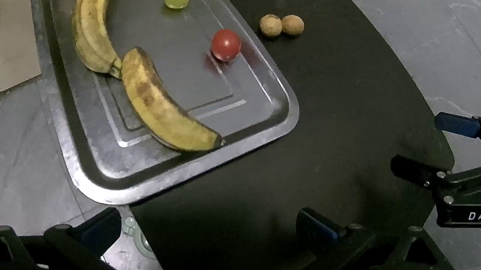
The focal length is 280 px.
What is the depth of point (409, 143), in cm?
30.6
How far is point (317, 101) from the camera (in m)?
0.278
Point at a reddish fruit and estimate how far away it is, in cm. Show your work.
Pixel: (225, 41)
Edges: (214, 34), (236, 56)
Size in pixels = √((236 − 214)² + (56 − 34)²) = 31 px
Actual size ≈ 2.8 cm
Depth = focal length × actual size ÷ size in pixels = 280 × 2.8 ÷ 31 = 25.3 cm
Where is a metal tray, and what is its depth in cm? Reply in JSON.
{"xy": [244, 98], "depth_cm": 25.1}
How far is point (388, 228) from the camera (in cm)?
24.2
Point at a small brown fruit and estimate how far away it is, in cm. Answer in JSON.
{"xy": [271, 25], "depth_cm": 27.4}
